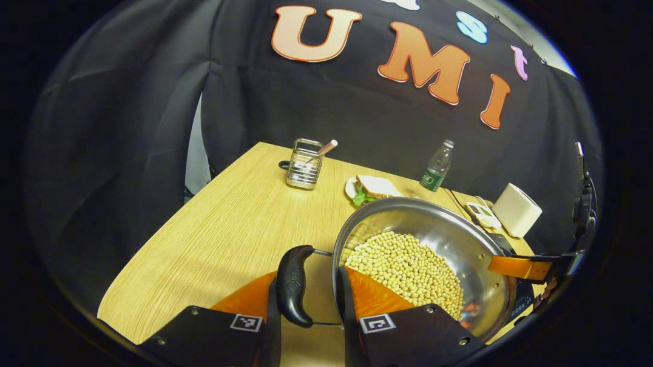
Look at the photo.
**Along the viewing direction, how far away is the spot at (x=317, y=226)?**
360 mm

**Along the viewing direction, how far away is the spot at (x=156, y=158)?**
490 mm

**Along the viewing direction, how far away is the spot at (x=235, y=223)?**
297 mm

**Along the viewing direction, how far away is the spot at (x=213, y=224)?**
275 mm

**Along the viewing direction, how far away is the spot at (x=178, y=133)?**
538 mm

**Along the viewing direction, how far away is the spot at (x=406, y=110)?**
653 mm

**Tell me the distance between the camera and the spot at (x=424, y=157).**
748 mm

